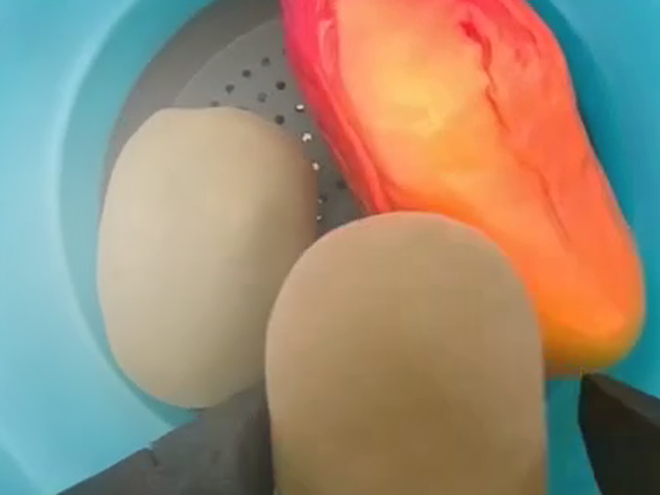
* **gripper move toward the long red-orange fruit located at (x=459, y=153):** 0.5 cm to the right, 4.5 cm up and 1.0 cm forward
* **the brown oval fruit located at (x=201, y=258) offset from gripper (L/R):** 4.6 cm to the left
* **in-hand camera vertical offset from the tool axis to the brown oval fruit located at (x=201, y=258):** 2.3 cm up
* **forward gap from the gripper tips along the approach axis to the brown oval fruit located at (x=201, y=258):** 1.5 cm
